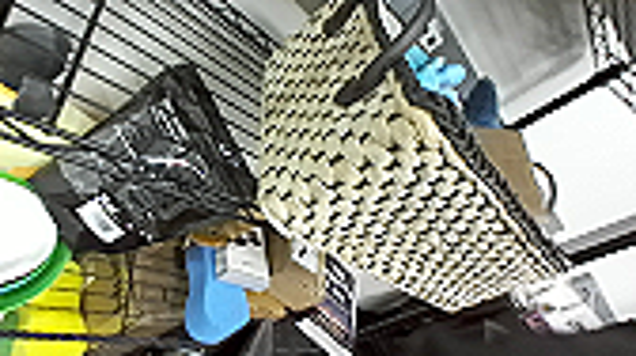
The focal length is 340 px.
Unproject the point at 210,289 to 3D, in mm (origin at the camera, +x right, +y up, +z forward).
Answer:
(-199, -197, 652)

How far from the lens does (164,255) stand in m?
0.746

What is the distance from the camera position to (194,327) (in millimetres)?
638

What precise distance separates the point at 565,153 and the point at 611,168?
0.241m

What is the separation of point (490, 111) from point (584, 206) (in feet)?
3.564

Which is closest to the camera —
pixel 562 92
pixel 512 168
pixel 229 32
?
pixel 512 168

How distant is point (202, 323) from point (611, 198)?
1474mm

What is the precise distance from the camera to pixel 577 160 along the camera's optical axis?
104.1 cm

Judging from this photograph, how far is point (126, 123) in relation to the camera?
0.483 m

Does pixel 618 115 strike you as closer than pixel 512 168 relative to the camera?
No

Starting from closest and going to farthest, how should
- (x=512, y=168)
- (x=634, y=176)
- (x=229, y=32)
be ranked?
(x=512, y=168), (x=229, y=32), (x=634, y=176)

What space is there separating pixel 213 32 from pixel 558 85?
0.775 meters

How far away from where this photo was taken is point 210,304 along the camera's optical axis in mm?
635

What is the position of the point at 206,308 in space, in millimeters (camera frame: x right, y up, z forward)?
(-199, -225, 628)

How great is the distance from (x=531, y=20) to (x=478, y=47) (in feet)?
0.335

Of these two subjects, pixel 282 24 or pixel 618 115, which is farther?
pixel 618 115

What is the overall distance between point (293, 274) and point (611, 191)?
1.223 metres

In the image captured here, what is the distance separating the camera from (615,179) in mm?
1159

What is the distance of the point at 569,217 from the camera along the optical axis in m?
1.341

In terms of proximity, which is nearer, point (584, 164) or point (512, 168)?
point (512, 168)

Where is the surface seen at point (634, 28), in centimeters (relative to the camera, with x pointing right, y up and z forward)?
(52.1, 25.9, 54.8)

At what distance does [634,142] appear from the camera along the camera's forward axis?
999 millimetres

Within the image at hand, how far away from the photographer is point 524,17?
64.7cm
